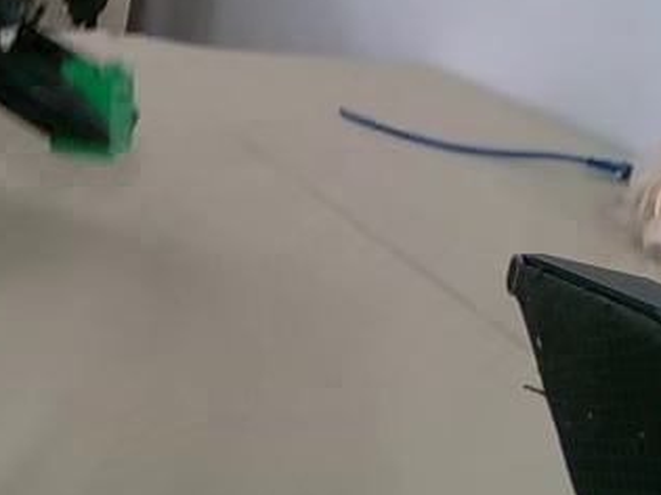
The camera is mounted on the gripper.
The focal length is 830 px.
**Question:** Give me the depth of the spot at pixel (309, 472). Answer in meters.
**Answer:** 0.269 meters

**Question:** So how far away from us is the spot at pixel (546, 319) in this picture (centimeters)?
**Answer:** 10.2 centimeters

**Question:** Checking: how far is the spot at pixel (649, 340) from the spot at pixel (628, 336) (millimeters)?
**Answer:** 3 millimeters

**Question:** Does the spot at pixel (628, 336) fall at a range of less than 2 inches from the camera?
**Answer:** no

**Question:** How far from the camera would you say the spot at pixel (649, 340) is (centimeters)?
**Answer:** 8.2 centimeters

